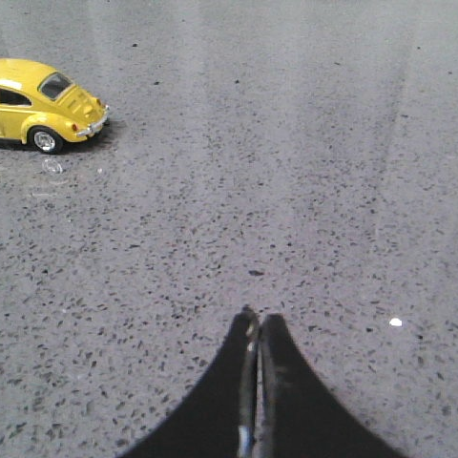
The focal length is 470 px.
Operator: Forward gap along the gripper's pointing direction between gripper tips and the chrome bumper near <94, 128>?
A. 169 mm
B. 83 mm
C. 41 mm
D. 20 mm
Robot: A. 169 mm
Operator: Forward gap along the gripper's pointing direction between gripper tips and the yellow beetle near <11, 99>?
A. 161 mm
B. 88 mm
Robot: A. 161 mm
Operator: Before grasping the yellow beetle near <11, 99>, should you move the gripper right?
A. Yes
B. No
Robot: B. No
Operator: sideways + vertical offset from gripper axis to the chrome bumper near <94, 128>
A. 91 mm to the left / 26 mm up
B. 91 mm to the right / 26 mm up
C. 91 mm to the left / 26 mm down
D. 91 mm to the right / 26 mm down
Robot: A. 91 mm to the left / 26 mm up
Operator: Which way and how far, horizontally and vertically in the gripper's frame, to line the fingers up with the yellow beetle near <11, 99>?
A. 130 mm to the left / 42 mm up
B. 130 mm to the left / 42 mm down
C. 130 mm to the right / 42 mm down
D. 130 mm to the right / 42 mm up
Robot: A. 130 mm to the left / 42 mm up
